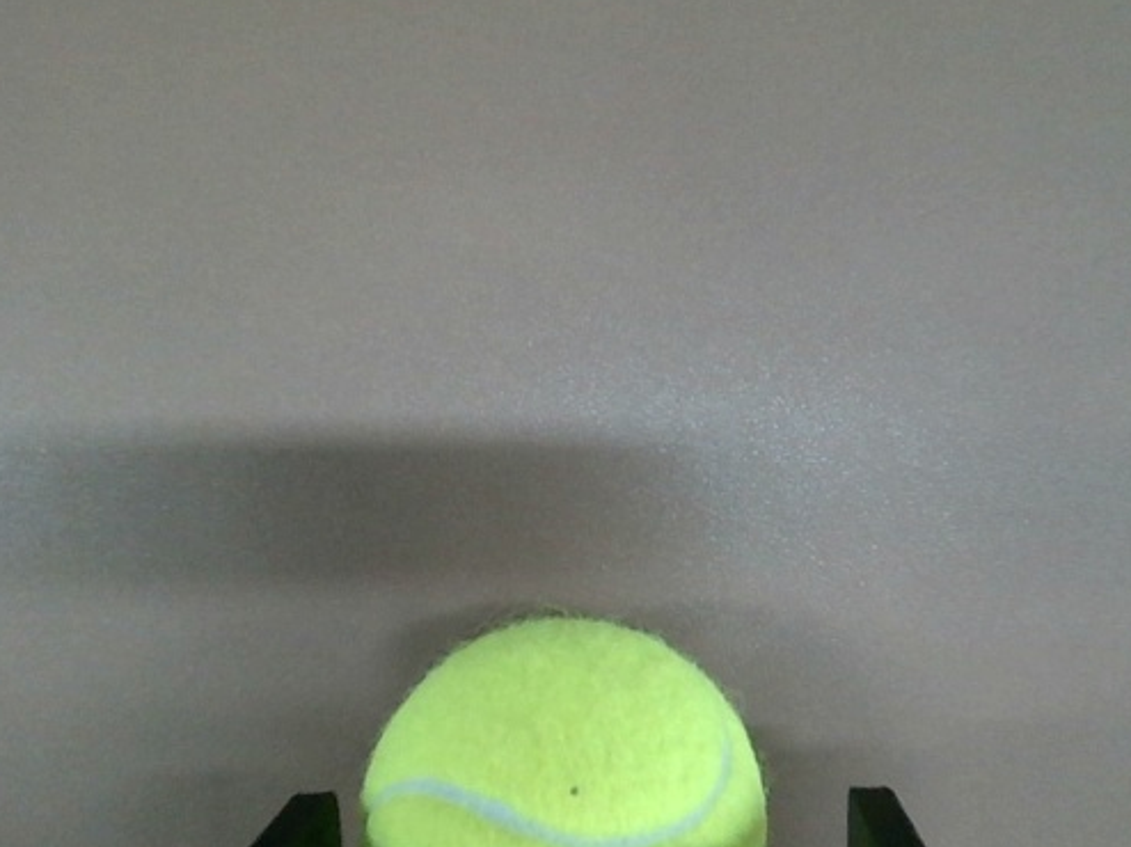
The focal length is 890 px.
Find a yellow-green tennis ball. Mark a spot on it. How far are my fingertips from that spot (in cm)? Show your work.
Where the fingertips would meet: pixel (594, 809), depth ≈ 16.4 cm
Yellow-green tennis ball: pixel (564, 793), depth ≈ 11.5 cm
Ahead = object depth − fingertip depth = 11.5 − 16.4 = -4.9 cm
Right of the fingertips ≈ -0.1 cm
Down from the fingertips ≈ -2.0 cm
Distance = √(ahead² + right² + down²) = √((-4.9)² + (-0.1)² + (-2.0)²) = 5.3 cm
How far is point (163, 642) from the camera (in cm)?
16.4
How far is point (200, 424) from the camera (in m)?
0.17
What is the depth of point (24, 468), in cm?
16.2
